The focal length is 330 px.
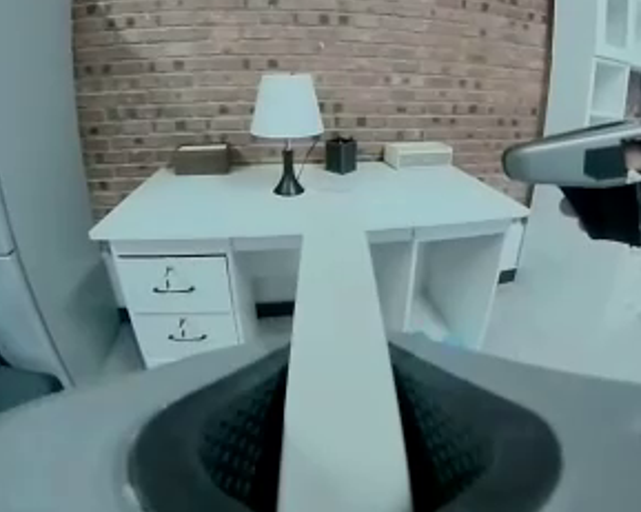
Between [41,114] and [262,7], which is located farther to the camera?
[262,7]

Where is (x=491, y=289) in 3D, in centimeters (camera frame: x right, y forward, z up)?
(58.7, 110.9, -13.5)

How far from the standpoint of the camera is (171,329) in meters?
0.99

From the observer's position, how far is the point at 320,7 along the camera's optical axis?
1047 millimetres

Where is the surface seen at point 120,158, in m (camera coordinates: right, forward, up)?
(-0.829, 1.230, 0.366)

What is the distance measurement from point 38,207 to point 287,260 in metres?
0.93

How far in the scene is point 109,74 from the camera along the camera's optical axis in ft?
3.46

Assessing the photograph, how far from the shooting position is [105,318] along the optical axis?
1.38m

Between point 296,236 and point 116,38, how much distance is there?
105.7 centimetres

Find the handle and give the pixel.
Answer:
(342, 340)

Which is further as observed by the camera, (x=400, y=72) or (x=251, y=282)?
(x=251, y=282)

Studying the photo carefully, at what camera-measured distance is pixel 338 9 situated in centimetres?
106.0

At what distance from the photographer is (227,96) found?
117.5 centimetres

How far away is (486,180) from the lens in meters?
1.55

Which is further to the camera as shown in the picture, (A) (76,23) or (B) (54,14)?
(A) (76,23)

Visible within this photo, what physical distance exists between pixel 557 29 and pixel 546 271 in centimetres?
122.5

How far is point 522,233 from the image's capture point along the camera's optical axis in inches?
67.76

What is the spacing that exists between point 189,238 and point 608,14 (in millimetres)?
1929
